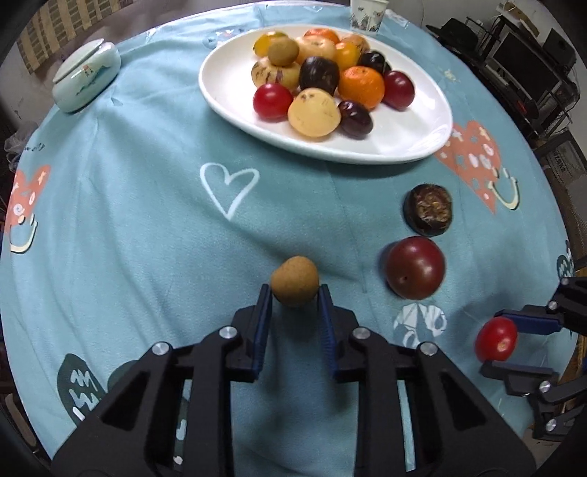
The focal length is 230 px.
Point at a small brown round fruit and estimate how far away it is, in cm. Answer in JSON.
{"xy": [294, 281], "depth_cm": 11.0}
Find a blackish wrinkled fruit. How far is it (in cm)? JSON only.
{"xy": [427, 210], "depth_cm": 13.7}
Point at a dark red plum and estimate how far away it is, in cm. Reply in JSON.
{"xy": [415, 266], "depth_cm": 11.1}
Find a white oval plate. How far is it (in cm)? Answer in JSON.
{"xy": [403, 139], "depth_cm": 17.3}
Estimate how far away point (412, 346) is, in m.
0.124
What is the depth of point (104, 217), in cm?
13.6
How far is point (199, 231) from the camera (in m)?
0.139
